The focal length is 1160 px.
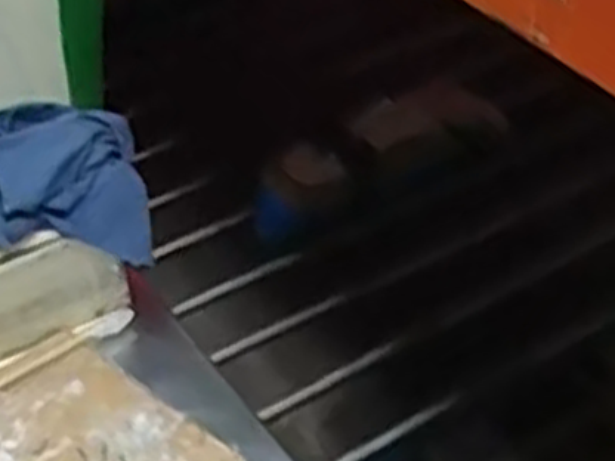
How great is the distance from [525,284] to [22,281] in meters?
0.396

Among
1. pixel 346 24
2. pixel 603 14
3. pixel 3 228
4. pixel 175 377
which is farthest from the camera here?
pixel 346 24

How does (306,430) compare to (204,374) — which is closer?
(204,374)

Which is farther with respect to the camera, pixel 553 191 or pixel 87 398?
pixel 553 191

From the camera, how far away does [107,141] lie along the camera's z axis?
2.651 feet

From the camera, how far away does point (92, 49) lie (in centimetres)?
90.8

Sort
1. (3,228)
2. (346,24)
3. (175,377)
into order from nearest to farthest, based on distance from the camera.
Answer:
(3,228), (175,377), (346,24)

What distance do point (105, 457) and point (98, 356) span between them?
0.084m

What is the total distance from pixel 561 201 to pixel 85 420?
45.4cm

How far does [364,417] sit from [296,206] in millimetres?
183

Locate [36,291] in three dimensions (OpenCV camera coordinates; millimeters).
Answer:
(-191, 43, 804)

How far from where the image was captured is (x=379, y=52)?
50.49 inches

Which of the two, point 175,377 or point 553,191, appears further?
point 553,191

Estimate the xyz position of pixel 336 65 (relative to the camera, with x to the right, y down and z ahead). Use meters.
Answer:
(0.032, -0.182, 1.271)

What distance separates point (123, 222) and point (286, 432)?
0.851 ft

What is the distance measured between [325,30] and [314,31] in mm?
15

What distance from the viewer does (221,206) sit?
1.051 metres

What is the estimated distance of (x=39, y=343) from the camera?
32.25 inches

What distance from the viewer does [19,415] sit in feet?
2.536

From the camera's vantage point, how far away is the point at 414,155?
1.000 m

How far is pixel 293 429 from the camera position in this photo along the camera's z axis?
0.980 meters

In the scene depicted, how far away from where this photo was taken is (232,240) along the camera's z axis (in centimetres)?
94.8

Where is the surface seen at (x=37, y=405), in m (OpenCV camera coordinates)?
(-0.183, 0.119, 0.780)
